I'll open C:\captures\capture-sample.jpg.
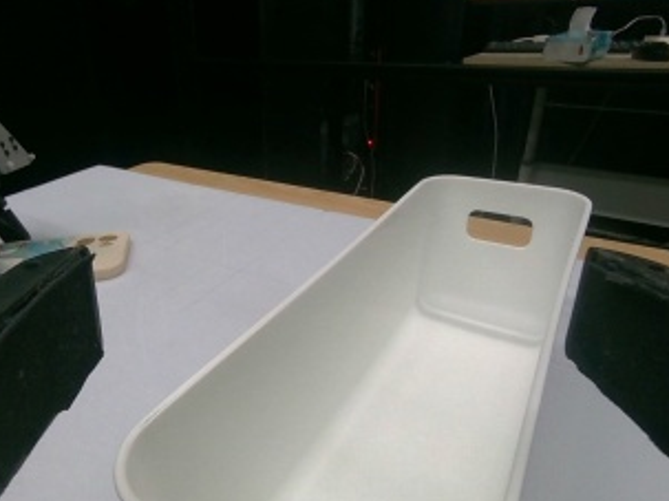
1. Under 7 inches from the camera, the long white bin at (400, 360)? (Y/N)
N
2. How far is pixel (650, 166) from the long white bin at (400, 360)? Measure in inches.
approx. 62.6 inches
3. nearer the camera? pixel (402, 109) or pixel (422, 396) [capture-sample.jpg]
pixel (422, 396)
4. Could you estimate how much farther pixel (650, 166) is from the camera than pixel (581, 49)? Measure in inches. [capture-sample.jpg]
approx. 17.4 inches
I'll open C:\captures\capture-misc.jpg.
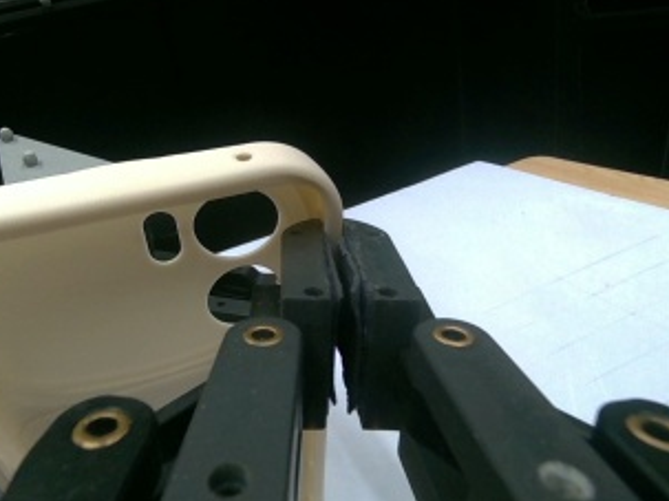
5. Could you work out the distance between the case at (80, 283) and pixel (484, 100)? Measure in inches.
approx. 60.7 inches
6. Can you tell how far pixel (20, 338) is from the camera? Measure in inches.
approx. 4.2 inches
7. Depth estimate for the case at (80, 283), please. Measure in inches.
approx. 4.2 inches
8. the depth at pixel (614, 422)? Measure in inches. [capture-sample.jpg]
approx. 10.6 inches
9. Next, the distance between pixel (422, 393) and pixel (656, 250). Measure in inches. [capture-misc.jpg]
approx. 16.0 inches
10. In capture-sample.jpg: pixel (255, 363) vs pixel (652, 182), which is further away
pixel (652, 182)
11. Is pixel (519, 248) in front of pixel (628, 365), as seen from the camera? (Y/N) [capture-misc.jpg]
N
